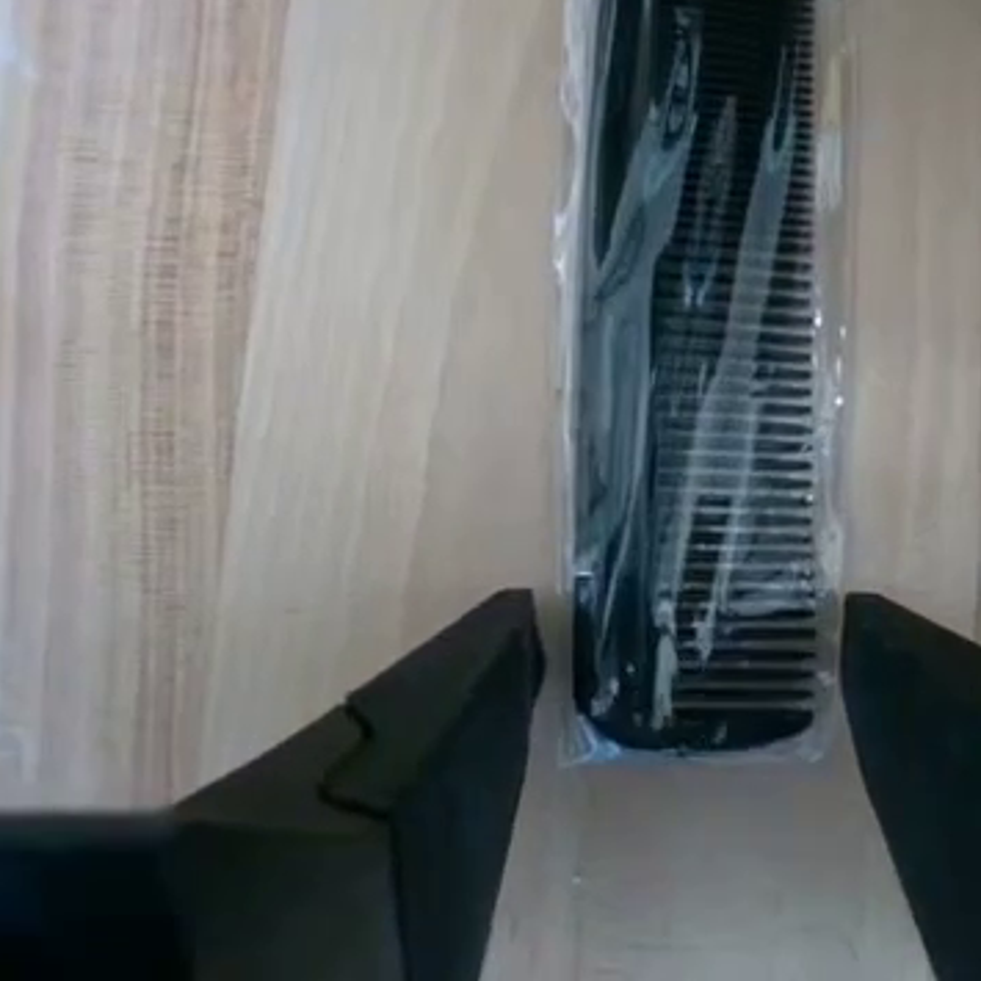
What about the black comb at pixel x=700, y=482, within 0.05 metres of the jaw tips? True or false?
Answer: True.
